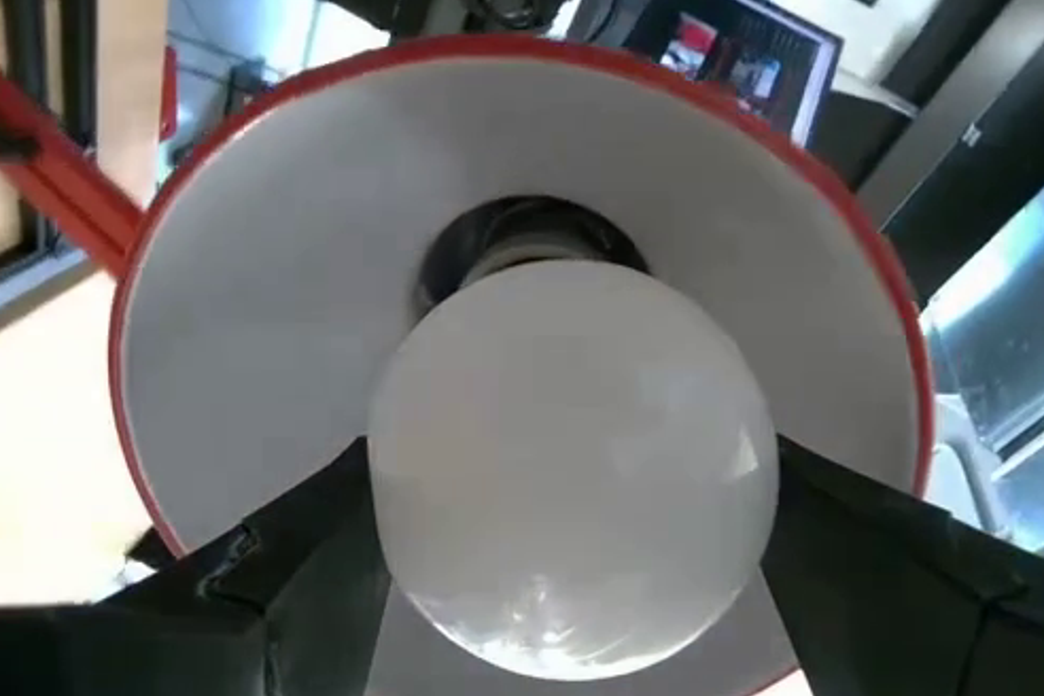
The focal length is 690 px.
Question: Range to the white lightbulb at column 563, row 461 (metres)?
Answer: Approximately 0.083 meters.

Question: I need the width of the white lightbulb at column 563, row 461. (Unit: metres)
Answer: Approximately 0.052 meters.

